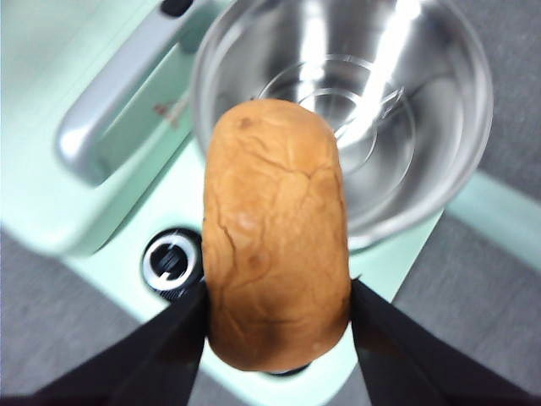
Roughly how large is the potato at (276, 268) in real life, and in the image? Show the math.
Real span ≈ 8.4 cm
Endpoints: (263, 99), (284, 370)
Span in pixels = √((284 - 263)² + (370 - 99)²) = 272 px
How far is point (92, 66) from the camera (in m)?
0.260
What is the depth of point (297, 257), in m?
0.105
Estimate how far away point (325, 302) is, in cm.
10.6
